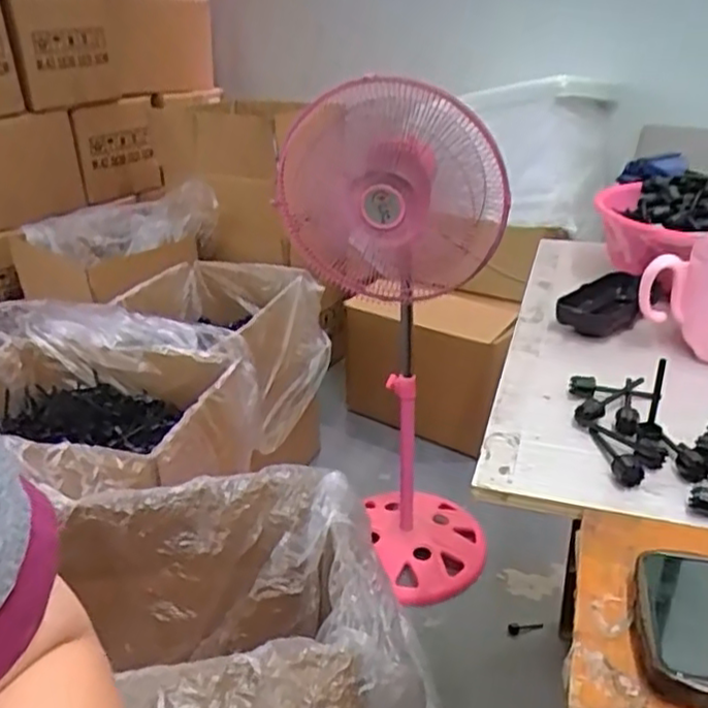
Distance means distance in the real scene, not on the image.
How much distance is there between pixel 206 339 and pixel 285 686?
0.714 meters

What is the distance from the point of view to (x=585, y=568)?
14.11 inches

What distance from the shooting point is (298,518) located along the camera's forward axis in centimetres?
83.0

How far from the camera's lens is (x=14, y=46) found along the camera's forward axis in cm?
195.6

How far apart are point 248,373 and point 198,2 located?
5.990 feet

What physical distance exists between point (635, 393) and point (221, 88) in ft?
7.397

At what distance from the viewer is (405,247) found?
3.291 feet

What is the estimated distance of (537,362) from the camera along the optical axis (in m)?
0.557

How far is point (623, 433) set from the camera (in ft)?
1.508

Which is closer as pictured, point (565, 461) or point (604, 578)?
point (604, 578)

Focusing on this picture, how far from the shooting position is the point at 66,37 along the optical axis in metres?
2.062

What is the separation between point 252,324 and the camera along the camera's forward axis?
1.302m

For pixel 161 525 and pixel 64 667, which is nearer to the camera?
pixel 64 667

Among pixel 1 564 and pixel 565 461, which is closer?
pixel 1 564

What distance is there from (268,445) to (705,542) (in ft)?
3.502

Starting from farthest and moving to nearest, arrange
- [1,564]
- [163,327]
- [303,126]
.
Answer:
[163,327] → [303,126] → [1,564]

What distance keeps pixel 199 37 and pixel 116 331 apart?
170.9cm

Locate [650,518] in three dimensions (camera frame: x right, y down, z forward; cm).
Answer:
(16.8, 9.3, 39.8)

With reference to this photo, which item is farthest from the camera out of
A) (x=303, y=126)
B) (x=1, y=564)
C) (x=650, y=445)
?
(x=303, y=126)

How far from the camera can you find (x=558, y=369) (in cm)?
53.1

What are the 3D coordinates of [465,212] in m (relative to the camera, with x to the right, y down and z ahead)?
(0.177, -0.225, 1.117)

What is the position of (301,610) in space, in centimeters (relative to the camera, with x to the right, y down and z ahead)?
(-5.9, 29.2, 80.4)

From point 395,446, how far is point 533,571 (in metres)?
0.477
